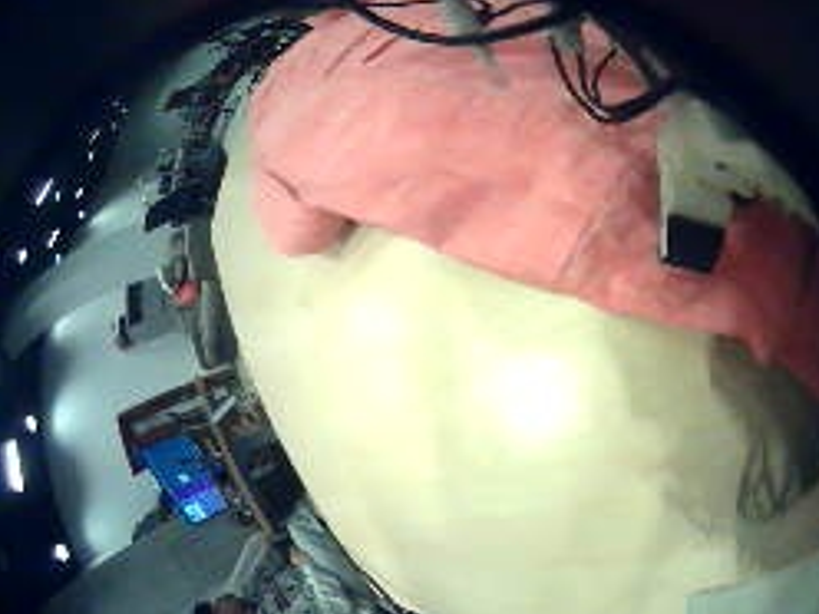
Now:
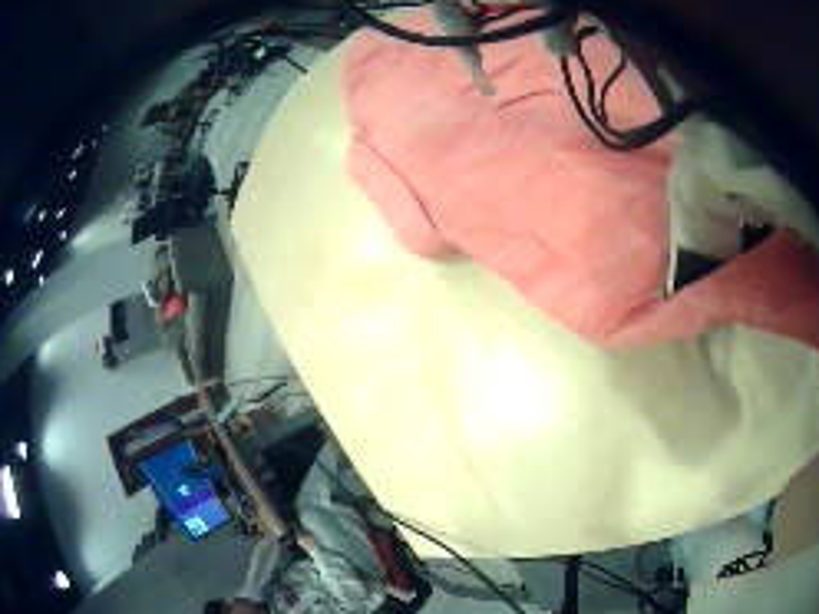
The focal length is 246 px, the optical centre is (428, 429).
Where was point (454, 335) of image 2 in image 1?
[383, 420]
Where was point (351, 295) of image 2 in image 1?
[291, 343]
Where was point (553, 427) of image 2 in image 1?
[496, 554]
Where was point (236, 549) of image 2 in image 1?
[231, 537]
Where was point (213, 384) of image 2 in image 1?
[221, 371]
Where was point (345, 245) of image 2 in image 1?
[282, 283]
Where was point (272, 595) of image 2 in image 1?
[262, 596]
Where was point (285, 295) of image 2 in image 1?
[247, 324]
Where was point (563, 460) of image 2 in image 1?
[507, 585]
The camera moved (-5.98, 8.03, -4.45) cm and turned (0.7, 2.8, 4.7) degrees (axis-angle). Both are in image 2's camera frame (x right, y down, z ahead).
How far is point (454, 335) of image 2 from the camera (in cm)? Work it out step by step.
In image 1: (383, 420)
Lens distortion: small
Corrected for the turn = (383, 420) rotated by (-0.7, -2.8, -4.7) degrees = (370, 427)
Parallax in y = 427 - 335 = 92 px
Pixels from centre = 427 - 429 = -2 px
Depth = (focal length * move down - pixels from centre * move ahead) / parallax = (246 * 8.03 - (-2) * (-4.45)) / 92 = (1975.38 - 8.9) / 92 = 1966.48 / 92 = 21.4 cm
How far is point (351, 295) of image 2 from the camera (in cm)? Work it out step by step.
In image 1: (291, 343)
Lens distortion: too large to triangulate
Estimated depth ~ 24.5 cm
